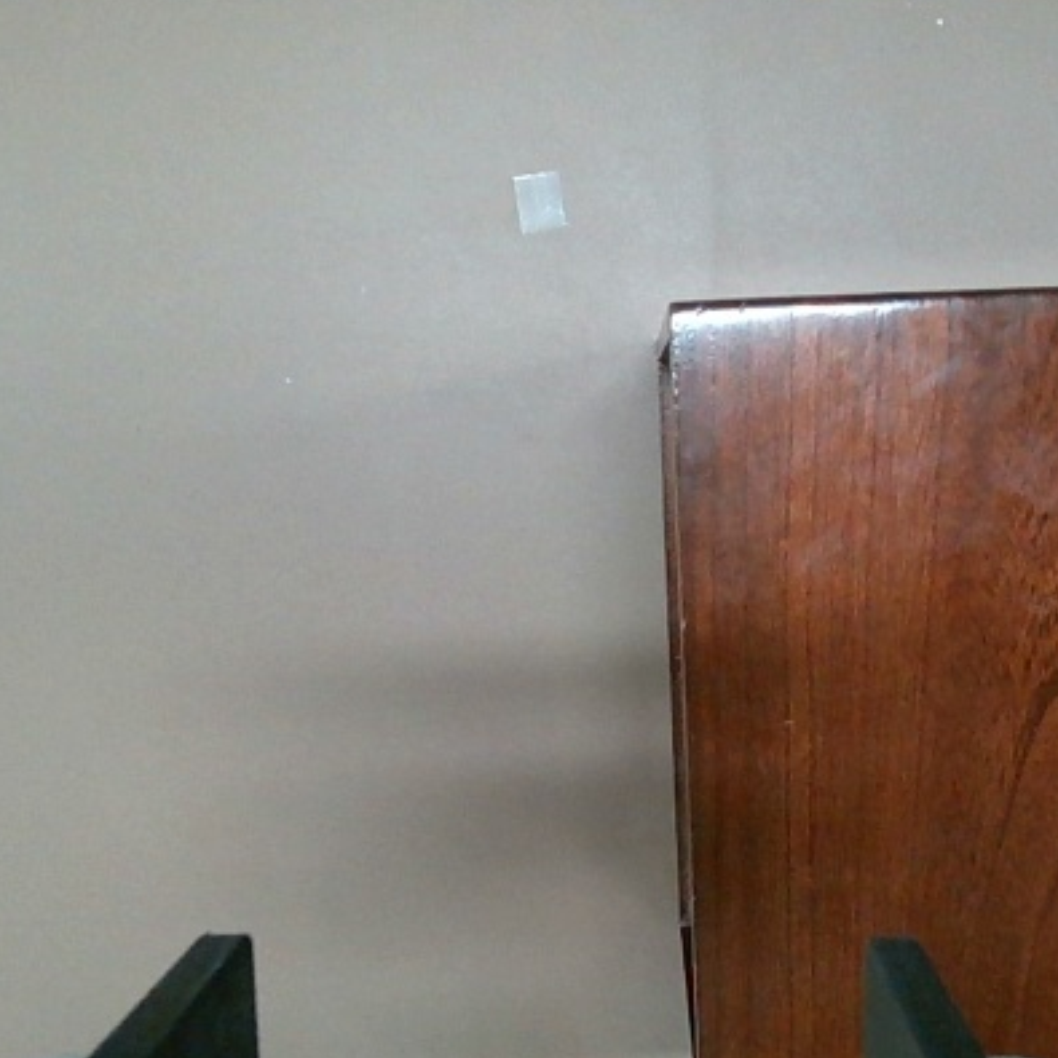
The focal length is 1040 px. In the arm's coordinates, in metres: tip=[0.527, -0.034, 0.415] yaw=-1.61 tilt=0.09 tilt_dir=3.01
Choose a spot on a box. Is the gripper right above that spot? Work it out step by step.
Box: pixel (1035, 721)
Going straight down, the gripper lands at: (614, 551)
Offset right in the image: about 0.156 m
Offset up in the image: about -0.034 m
Image right, in the arm's axes = (cos(yaw), sin(yaw)) = (cos(-1.61), sin(-1.61)) = (-0.039, -0.999)
Image up, in the arm's axes = (-sin(yaw), cos(yaw)) = (0.999, -0.039)
Move = offset right * image right + offset up * image up = 0.156 * (-0.039, -0.999) + (-0.034) * (0.999, -0.039) = (-0.040, -0.155) m
New position = tip + move = (0.527, -0.034) + (-0.040, -0.155) = (0.487, -0.189) m
Length of the move = sqrt((-0.040)^2 + (-0.155)^2) = 0.160 m
Lined up (within 0.02 m)? 0.160 >= 0.02, so no
